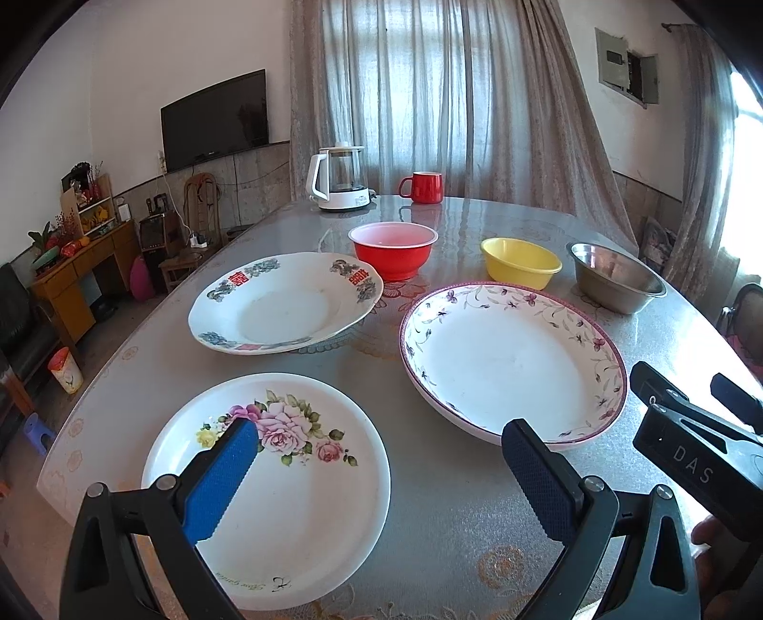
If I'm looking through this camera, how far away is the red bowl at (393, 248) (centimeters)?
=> Approx. 31.5 cm
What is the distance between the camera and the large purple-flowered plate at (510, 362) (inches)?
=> Approx. 9.2 in
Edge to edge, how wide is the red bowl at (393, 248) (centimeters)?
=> Approx. 9.0 cm
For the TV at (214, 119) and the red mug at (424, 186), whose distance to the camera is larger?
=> The TV
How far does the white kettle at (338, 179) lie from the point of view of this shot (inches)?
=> Approx. 25.2 in
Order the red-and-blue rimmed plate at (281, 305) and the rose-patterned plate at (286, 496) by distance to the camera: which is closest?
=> The rose-patterned plate
